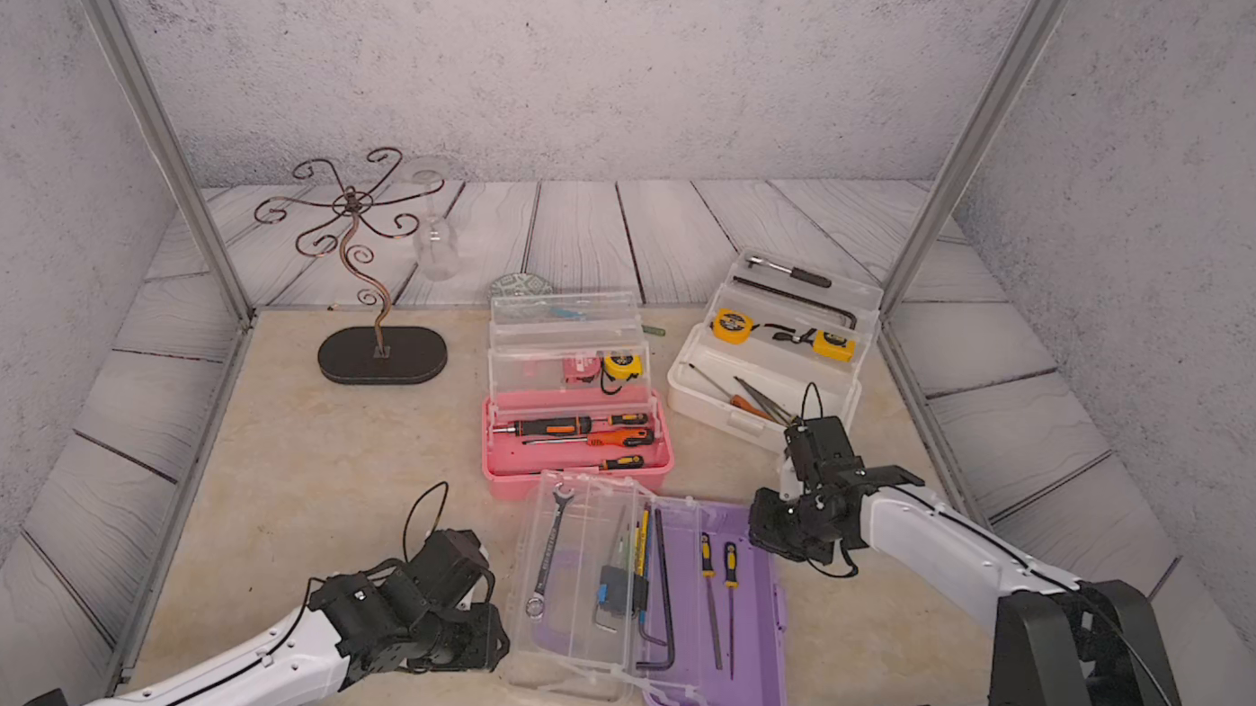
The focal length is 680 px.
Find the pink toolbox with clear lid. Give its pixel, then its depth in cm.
(569, 388), 102.9 cm
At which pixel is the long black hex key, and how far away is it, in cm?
(851, 318), 105.9 cm
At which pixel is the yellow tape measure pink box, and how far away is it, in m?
(632, 367), 1.026 m
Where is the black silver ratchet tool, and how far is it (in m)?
(755, 258), 1.136 m
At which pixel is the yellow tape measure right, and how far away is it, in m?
(835, 346), 1.049 m
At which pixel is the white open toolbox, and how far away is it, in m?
(783, 339), 1.080 m
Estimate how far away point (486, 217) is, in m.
1.128
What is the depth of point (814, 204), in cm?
111.2
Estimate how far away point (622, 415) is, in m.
1.060
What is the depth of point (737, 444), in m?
1.039
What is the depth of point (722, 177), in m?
1.074
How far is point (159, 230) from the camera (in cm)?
101.9
